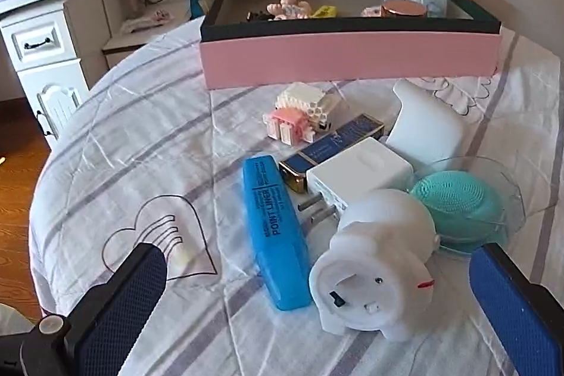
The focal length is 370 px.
<question>In a Cartesian frame with y pointing up over the image, would subtracting the y of the brick toy at (306, 105) from the y of the white charger block at (360, 171) give a negative or positive number? Return JSON.</question>
<answer>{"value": "negative"}</answer>
<question>Hit the white pig-shaped toy at (373, 266) from its right side, as seen in the image: would it move toward the picture's middle? Return JSON.</question>
<answer>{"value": "yes"}</answer>
<question>If someone said the brick toy at (306, 105) is farther from the camera than the white pig-shaped toy at (373, 266), would they be wrong or right? Return JSON.</question>
<answer>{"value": "right"}</answer>
